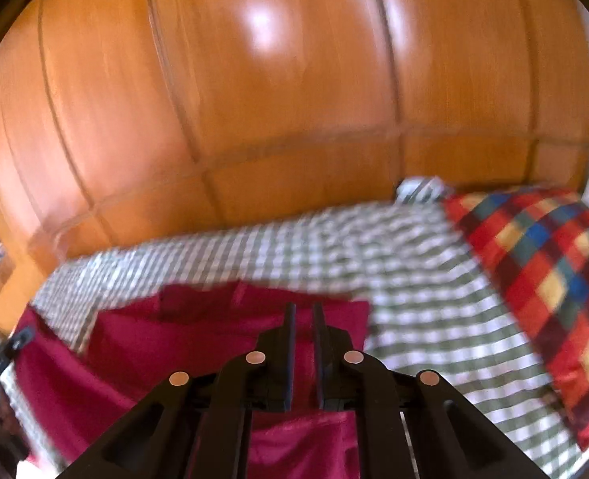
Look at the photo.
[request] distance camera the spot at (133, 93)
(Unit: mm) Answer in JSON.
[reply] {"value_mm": 356}
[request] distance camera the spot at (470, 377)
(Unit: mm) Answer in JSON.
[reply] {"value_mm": 186}
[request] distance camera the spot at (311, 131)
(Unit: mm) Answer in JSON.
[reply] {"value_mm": 413}
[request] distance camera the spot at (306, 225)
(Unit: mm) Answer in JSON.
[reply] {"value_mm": 465}
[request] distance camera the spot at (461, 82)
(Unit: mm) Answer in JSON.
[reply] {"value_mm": 312}
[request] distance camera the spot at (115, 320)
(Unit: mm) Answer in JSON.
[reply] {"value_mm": 309}
